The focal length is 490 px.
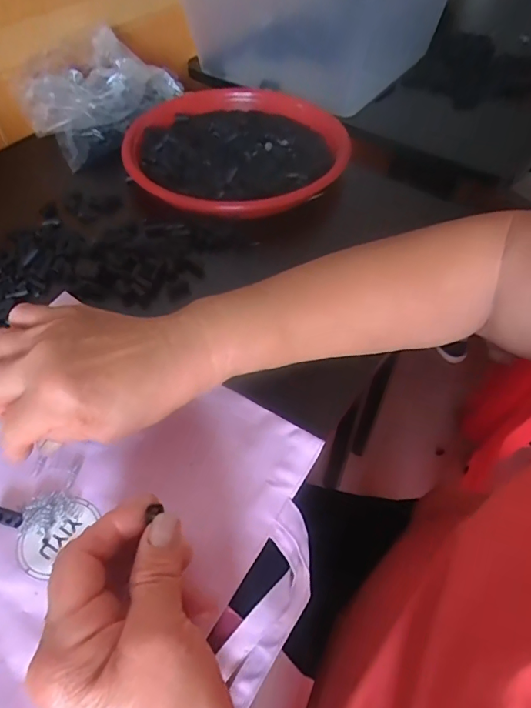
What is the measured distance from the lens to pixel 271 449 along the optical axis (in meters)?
0.315

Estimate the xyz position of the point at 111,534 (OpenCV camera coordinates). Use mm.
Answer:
(-74, 87, 234)

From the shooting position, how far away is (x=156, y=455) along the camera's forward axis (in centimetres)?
32.1

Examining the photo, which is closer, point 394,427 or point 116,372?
point 116,372

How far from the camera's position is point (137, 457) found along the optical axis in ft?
1.052

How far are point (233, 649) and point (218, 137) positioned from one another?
467 millimetres

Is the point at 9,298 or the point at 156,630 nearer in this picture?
the point at 156,630

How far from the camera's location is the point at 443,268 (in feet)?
1.013

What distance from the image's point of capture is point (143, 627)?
7.71 inches

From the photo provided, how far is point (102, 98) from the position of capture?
52.2 centimetres

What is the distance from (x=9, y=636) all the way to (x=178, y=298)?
262 mm

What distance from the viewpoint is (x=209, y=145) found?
19.66 inches

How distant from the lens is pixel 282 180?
0.494 meters

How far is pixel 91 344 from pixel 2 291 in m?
0.197

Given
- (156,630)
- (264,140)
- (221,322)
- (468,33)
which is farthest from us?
(468,33)

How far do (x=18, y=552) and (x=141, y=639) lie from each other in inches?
5.17

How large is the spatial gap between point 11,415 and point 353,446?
3.144 ft

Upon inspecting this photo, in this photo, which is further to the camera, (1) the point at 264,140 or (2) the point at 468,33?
(2) the point at 468,33

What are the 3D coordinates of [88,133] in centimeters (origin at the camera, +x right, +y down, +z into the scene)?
(-19.0, -23.7, 52.1)

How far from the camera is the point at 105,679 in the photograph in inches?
7.27

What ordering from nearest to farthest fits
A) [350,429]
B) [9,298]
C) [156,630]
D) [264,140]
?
[156,630]
[9,298]
[264,140]
[350,429]

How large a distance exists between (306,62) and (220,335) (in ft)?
1.895

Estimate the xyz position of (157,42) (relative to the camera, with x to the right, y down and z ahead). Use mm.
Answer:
(-155, -448, 698)
